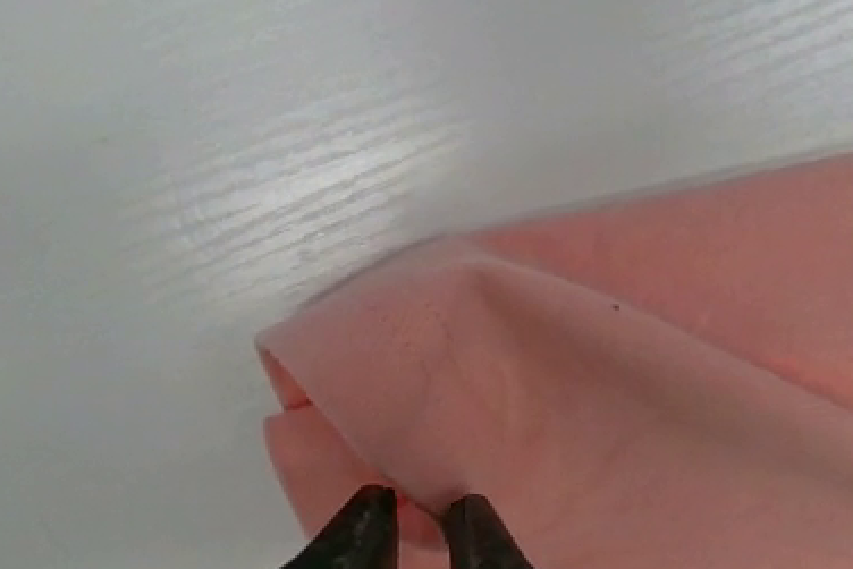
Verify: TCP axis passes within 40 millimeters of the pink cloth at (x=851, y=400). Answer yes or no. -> No.
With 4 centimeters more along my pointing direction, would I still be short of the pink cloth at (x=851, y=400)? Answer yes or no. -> No.
